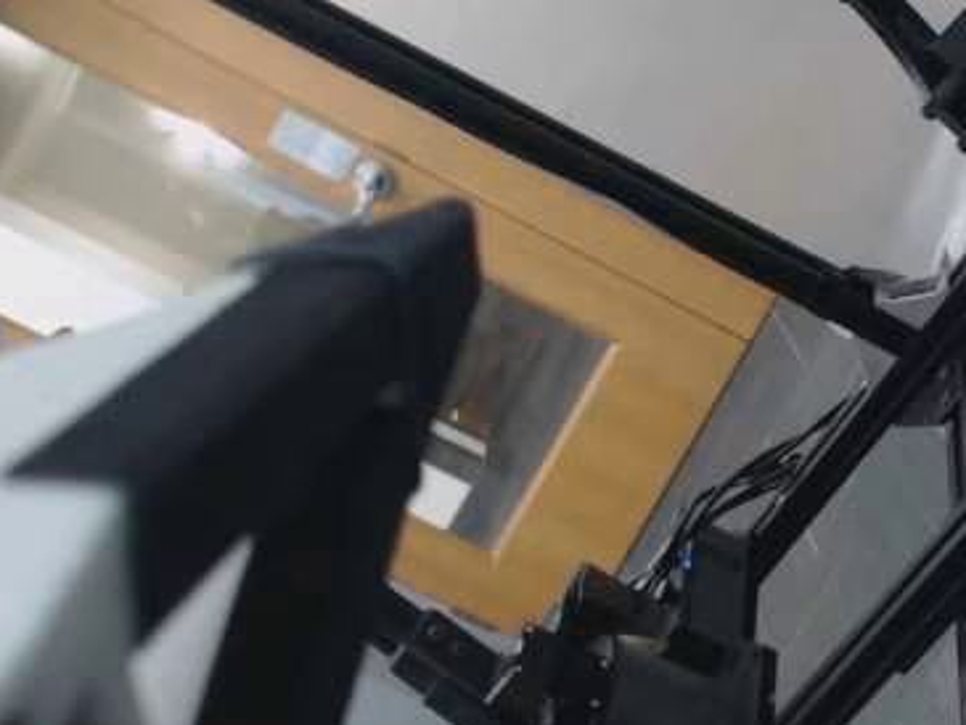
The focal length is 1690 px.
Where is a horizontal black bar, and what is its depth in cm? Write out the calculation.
Pixel: (938, 594)
Edges: (881, 603), (928, 645)
Size in the image = √((928 − 881)² + (645 − 603)²) = 63 px
True size ≈ 2.6 cm
Distance = focal length × true size ÷ size in the image = 1690 × 2.6 ÷ 63 = 69.7 cm
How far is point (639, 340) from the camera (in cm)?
437.7
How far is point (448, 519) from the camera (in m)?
4.600
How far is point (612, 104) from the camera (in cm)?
85.5
